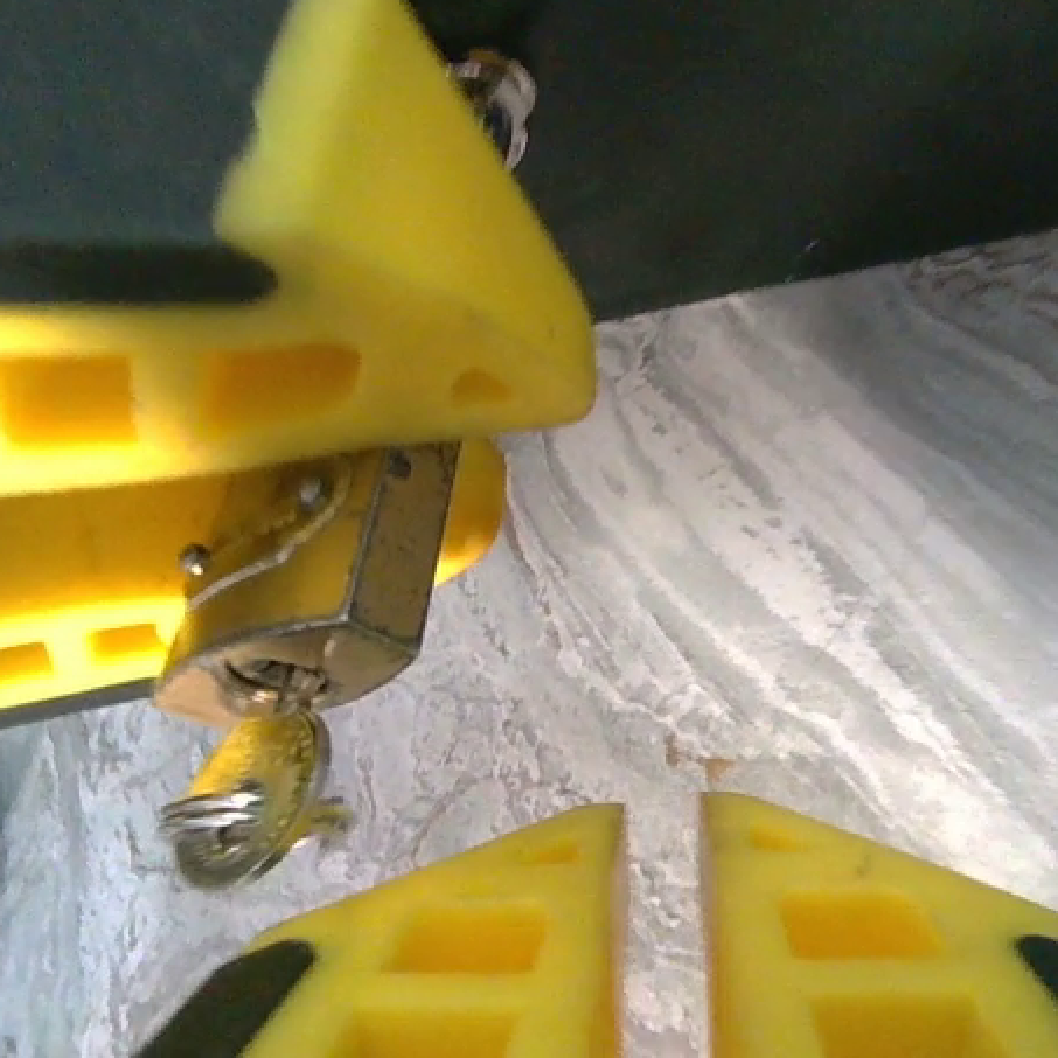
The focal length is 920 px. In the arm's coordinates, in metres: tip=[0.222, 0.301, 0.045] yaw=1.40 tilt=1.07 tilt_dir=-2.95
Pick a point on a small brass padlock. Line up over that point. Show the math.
Small brass padlock: at (318, 596)
Spot straight below the gripper: (797, 874)
Offset right in the picture ≈ -0.002 m
Offset up in the picture ≈ 0.013 m
Picture right, in the arm's axes = (cos(yaw), sin(yaw)) = (cos(1.40), sin(1.40)) = (0.170, 0.985)
Picture up, in the arm's axes = (-sin(yaw), cos(yaw)) = (-0.985, 0.170)
Move = offset right · picture right + offset up · picture up = -0.002 · (0.170, 0.985) + 0.013 · (-0.985, 0.170) = (-0.013, 0.000) m
Goal = tip + move = (0.222, 0.301) + (-0.013, 0.000) = (0.209, 0.301) m
Distance to move = √((-0.013)² + 0.000²) = 0.013 m
Lined up already (within 0.02 m)? 0.013 < 0.02, so yes
